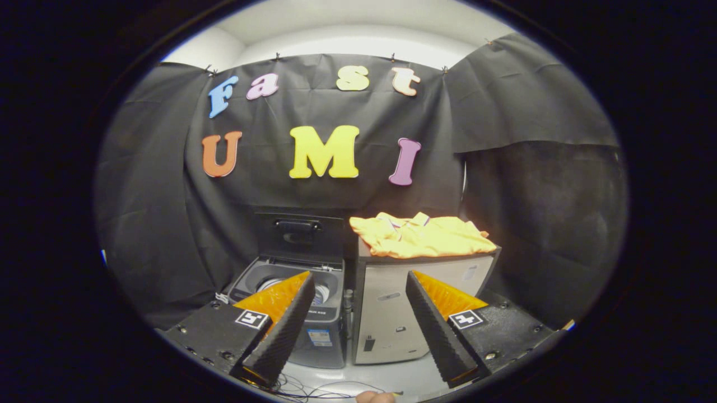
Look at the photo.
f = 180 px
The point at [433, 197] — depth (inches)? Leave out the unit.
37.6
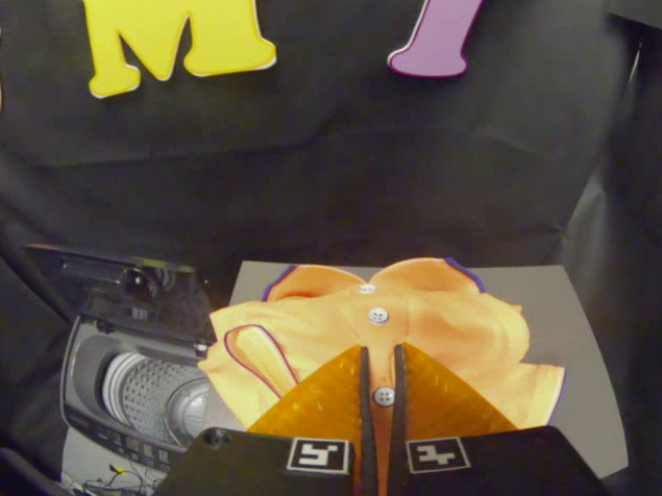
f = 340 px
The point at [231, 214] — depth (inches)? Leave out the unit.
29.5
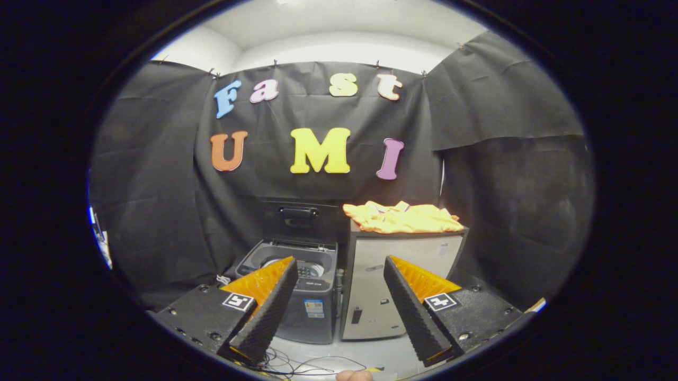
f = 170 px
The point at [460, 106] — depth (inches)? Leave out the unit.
25.0
